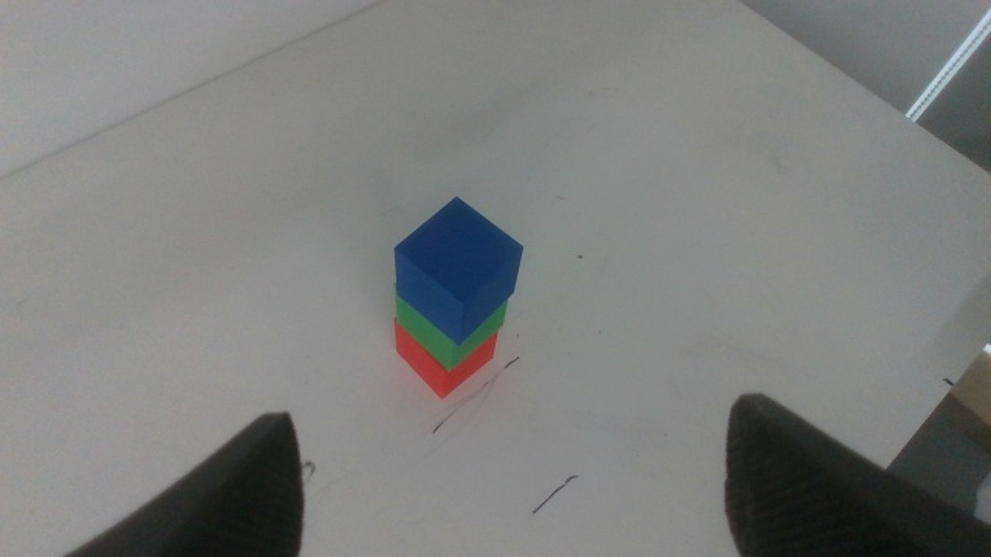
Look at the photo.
Operator: Could a parallel gripper set to 20cm close around the blue cube near (459, 256)?
Robot: yes
